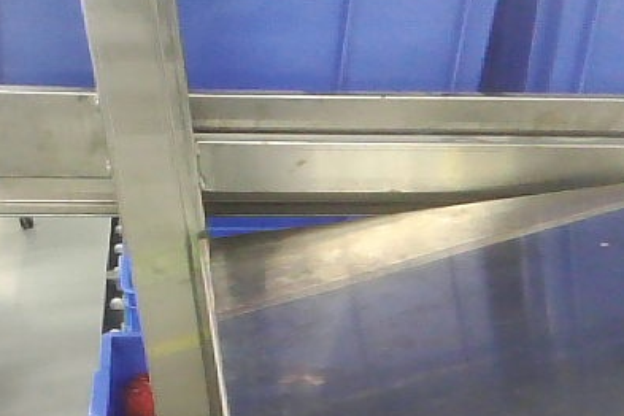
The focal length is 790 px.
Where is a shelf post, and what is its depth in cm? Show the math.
Position in the image: (159, 226)
Endpoints: (120, 217), (202, 205)
Size in the image = √((202 − 120)² + (217 − 205)²) = 83 px
True size ≈ 6.0 cm
Depth = focal length × true size ÷ size in the image = 790 × 6.0 ÷ 83 = 57.1 cm
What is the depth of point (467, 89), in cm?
66.0
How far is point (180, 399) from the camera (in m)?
0.594
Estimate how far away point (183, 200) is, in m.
0.570
